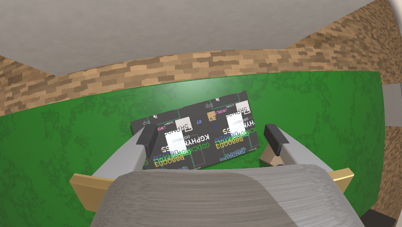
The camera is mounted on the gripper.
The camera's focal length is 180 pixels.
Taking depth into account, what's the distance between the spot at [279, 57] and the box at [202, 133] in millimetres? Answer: approximately 1127mm
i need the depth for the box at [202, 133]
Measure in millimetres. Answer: approximately 334mm
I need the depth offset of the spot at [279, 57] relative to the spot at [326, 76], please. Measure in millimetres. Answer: approximately 774mm
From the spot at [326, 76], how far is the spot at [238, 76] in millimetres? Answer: approximately 281mm
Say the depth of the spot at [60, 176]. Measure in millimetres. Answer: approximately 304mm
